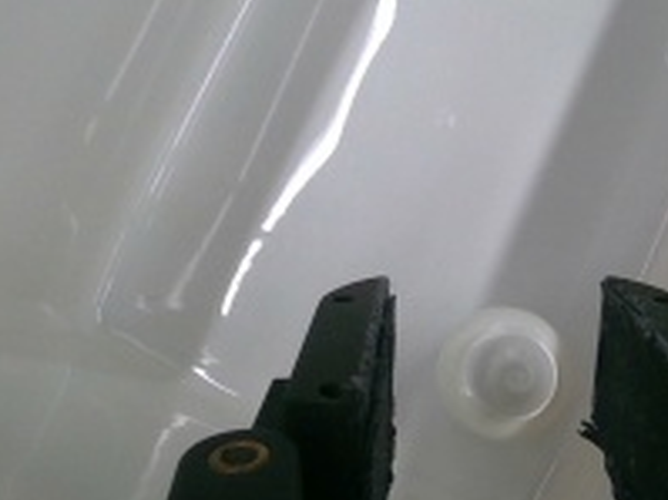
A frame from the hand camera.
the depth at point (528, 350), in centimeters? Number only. 21.4
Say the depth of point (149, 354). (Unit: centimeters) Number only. 23.4
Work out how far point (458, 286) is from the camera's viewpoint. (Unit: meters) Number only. 0.221
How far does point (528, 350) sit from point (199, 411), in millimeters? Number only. 102
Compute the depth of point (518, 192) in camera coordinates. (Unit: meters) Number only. 0.222
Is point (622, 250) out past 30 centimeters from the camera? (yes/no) No.
